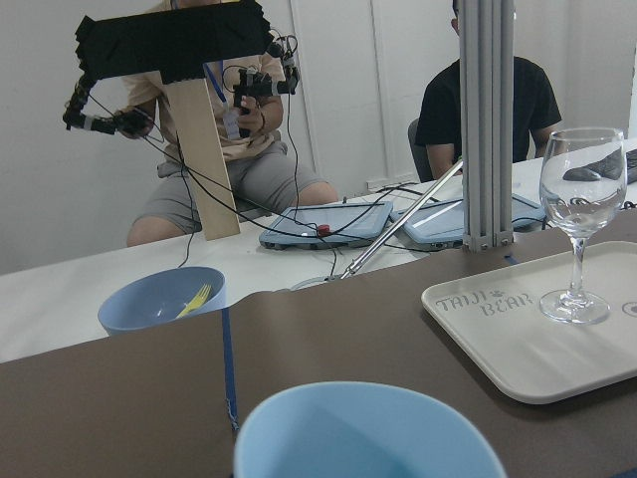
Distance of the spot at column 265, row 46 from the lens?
About 109.2 cm

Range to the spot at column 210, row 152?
About 114.0 cm

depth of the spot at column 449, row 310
About 54.6 cm

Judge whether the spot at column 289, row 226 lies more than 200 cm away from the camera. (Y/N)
N

